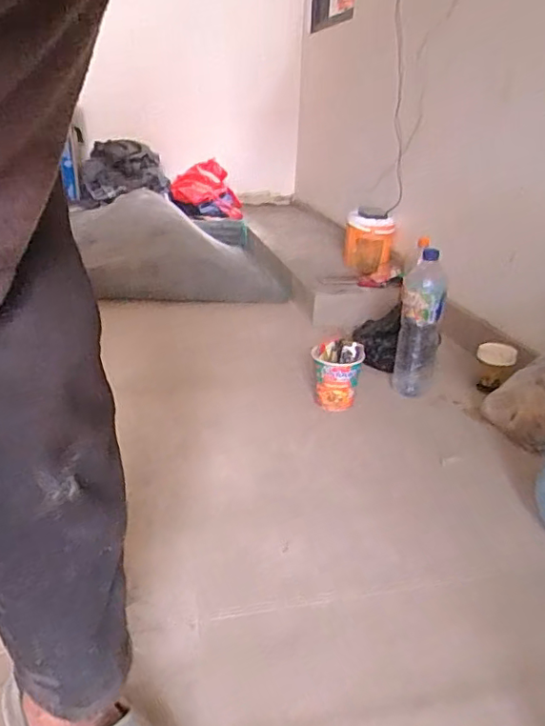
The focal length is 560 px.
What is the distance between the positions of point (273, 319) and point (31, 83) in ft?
4.92

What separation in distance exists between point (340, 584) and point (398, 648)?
0.364 feet

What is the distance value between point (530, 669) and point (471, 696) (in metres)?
0.08

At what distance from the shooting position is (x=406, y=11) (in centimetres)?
152.9

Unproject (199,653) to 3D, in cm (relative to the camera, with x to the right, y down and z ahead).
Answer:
(-8.1, 32.5, 61.7)

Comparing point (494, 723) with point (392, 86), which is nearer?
point (494, 723)

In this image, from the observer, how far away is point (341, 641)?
0.63 meters

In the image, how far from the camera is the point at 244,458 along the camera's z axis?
1.00 metres

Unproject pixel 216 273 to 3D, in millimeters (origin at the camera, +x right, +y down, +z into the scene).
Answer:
(-195, -312, 1972)

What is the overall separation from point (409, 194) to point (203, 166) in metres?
1.19

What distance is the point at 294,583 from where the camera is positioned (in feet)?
2.35

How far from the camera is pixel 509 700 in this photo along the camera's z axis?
0.57 meters

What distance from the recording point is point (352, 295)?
1.59m

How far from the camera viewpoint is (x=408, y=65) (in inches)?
59.21

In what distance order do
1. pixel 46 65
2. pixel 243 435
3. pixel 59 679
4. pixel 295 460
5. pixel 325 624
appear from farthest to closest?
pixel 243 435
pixel 295 460
pixel 325 624
pixel 59 679
pixel 46 65

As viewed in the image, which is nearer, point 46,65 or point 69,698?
point 46,65

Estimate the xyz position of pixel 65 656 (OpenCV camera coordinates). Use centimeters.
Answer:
(-13.8, 19.6, 36.8)

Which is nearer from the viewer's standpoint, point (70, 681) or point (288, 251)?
point (70, 681)

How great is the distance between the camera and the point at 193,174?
246.3 cm

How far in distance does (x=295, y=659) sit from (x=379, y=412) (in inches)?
26.61

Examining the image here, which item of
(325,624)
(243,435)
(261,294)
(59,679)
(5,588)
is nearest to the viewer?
(5,588)

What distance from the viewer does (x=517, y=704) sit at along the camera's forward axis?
0.57m

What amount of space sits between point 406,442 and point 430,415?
3.48 inches
